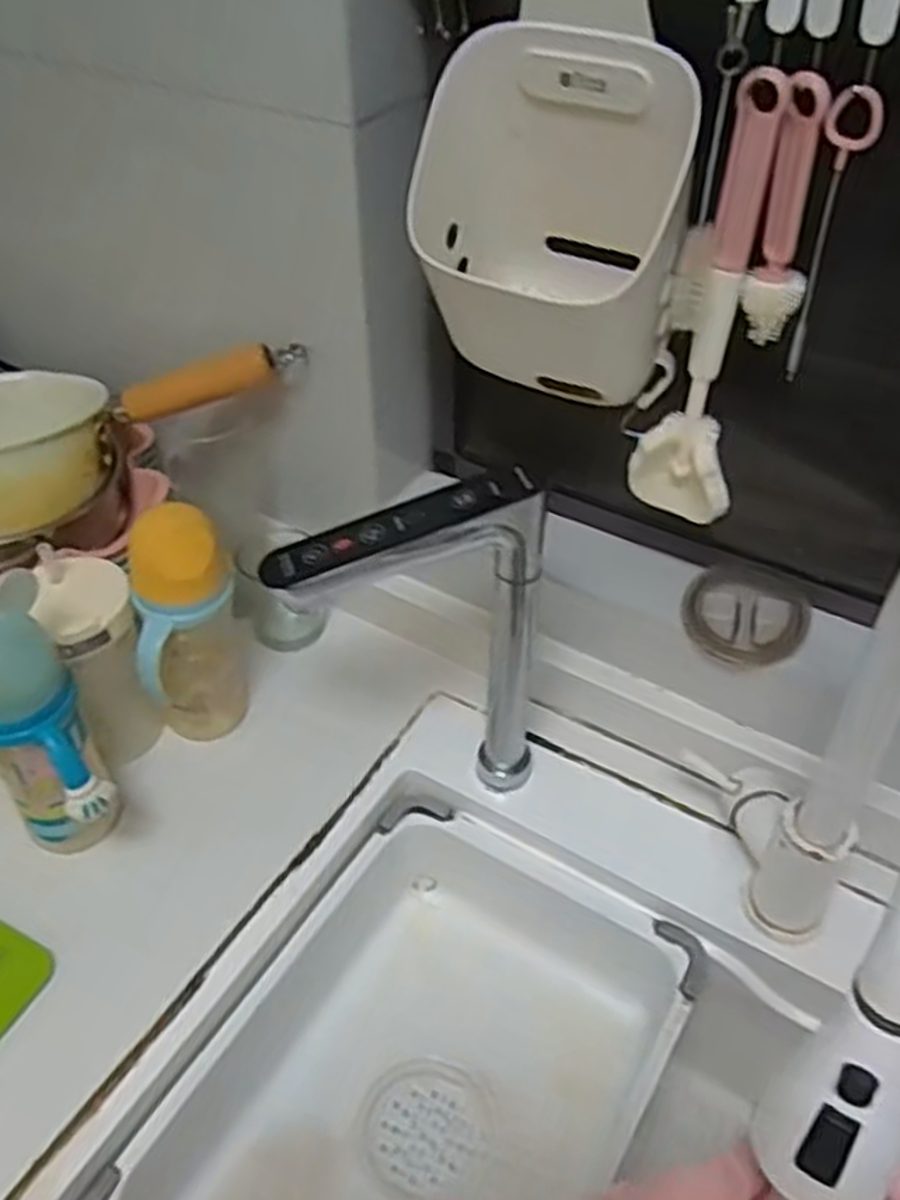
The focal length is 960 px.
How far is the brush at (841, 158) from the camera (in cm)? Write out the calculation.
Edges: (879, 93), (785, 378)
Real size parallel to the image plane ≈ 15.4 cm
Size in pixels = √((879 − 785)² + (378 − 93)²) = 300 px
Depth = focal length × real size ÷ size in pixels = 960 × 15.4 ÷ 300 = 49.3 cm
